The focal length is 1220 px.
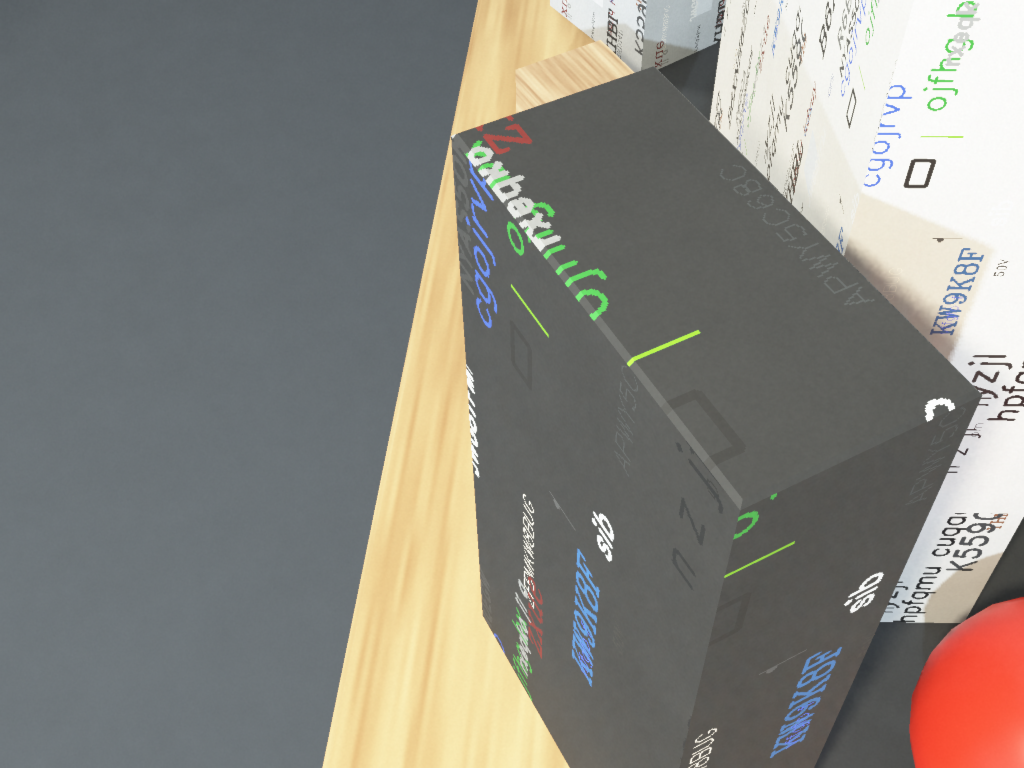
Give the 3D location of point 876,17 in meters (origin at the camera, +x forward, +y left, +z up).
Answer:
(0.193, -0.058, 0.058)

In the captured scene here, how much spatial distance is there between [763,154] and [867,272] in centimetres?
8.6

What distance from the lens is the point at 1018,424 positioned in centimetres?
24.7

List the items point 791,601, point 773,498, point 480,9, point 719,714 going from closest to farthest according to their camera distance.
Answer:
1. point 773,498
2. point 791,601
3. point 719,714
4. point 480,9

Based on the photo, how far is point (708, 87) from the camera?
1.489 ft

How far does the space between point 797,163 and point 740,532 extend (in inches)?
4.83

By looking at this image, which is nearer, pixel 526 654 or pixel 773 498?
pixel 773 498

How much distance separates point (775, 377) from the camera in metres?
0.160

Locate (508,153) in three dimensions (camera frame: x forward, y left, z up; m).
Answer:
(0.190, 0.001, 0.036)

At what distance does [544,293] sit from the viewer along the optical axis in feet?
0.597

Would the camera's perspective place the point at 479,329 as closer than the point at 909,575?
Yes

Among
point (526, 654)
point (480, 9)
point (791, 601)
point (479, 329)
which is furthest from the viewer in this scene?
point (480, 9)

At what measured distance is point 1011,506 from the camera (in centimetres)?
27.0

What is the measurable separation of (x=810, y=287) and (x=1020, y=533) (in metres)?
0.192

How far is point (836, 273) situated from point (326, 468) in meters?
1.304

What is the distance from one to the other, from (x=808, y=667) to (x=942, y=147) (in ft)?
0.288

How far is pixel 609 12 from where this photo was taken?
45.4 cm

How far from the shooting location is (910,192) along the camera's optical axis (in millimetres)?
201

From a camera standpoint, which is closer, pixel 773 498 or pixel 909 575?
pixel 773 498

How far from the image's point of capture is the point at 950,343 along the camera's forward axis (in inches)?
9.01

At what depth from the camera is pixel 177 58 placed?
6.441 ft

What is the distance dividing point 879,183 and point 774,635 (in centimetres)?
7.5

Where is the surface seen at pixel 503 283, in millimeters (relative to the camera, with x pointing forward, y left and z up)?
(198, 1, 16)
